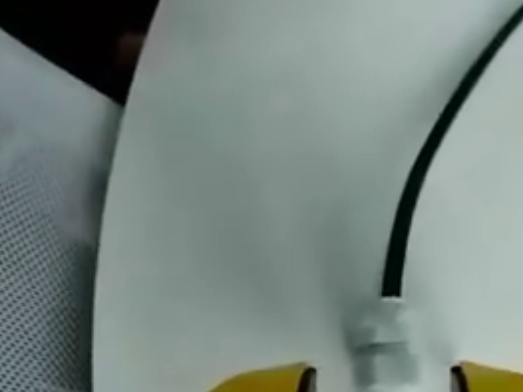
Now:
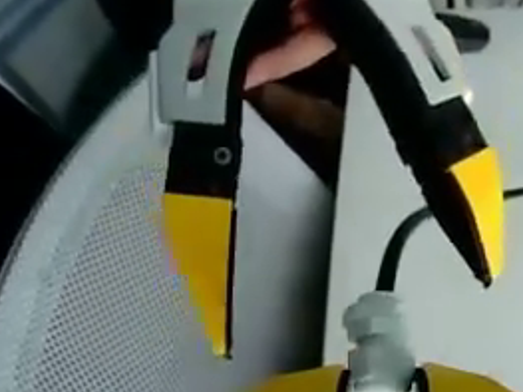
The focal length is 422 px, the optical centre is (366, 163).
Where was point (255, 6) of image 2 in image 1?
moved
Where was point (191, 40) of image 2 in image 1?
moved
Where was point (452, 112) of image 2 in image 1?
moved
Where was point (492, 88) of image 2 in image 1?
out of view
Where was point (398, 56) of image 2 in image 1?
moved
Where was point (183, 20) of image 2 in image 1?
moved
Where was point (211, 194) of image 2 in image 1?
moved
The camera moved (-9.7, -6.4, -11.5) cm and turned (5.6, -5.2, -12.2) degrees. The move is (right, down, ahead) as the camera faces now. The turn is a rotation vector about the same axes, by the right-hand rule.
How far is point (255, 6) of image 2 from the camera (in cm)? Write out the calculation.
Match in image 1: it moved, so can't triangulate
Depth by eye ≈ 13.5 cm
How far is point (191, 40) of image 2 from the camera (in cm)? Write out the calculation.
Match in image 1: it moved, so can't triangulate
Depth by eye ≈ 12.5 cm
